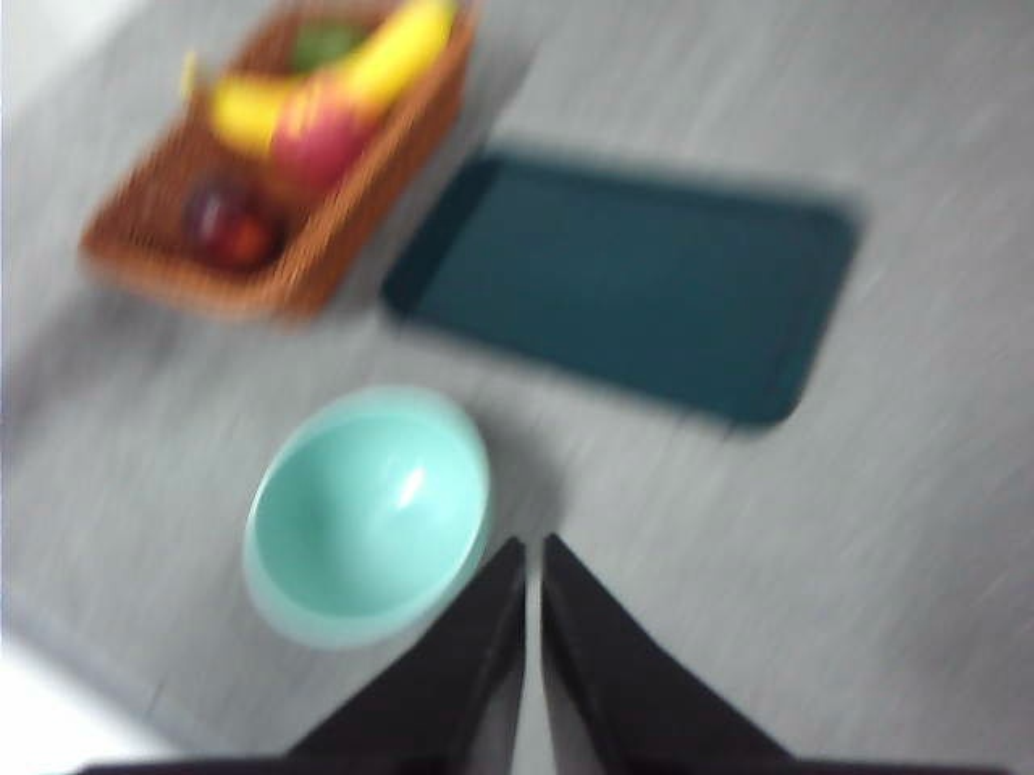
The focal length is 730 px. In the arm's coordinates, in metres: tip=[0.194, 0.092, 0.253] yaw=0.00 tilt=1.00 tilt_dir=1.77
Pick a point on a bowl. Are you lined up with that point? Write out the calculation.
Bowl: at (367, 514)
Where the gripper would land if lowered straight down: (689, 757)
Gap right in the picture ≈ -0.157 m
Gap up in the picture ≈ 0.120 m
Picture right, in the arm's axes = (cos(yaw), sin(yaw)) = (cos(0.00), sin(0.00)) = (1.000, 0.000)
Picture up, in the arm's axes = (-sin(yaw), cos(yaw)) = (0.000, 1.000)
Move = gap right * picture right + gap up * picture up = -0.157 * (1.000, 0.000) + 0.120 * (0.000, 1.000) = (-0.157, 0.120) m
Goal = tip + move = (0.194, 0.092) + (-0.157, 0.120) = (0.037, 0.212) m
Distance to move = sqrt((-0.157)^2 + 0.120^2) = 0.198 m
Lined up (within 0.02 m)? 0.198 >= 0.02, so no
